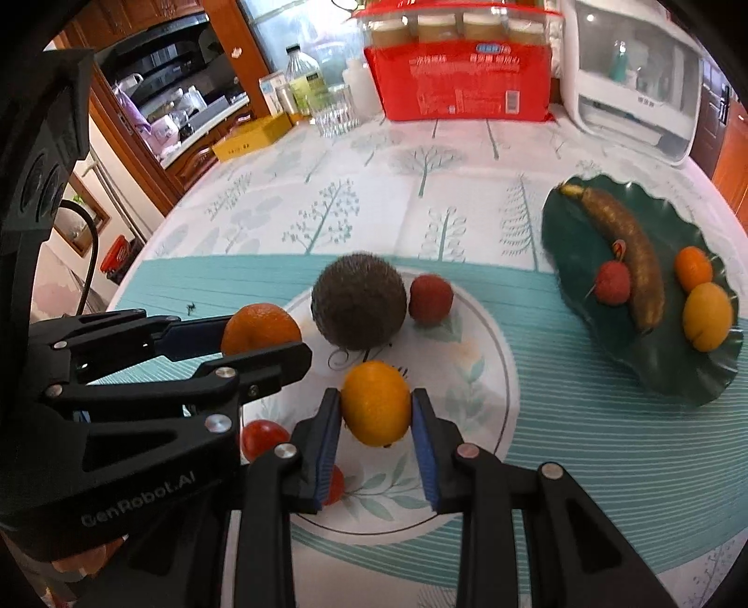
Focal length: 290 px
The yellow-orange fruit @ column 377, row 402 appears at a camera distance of 10 cm.
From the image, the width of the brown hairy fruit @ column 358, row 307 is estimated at 6 cm.
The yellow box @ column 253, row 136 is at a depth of 47 cm.
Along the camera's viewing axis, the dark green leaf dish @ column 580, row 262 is 18 cm out.
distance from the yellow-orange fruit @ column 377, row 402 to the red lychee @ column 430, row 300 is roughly 9 cm
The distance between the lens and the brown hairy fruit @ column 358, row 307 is 16 cm.
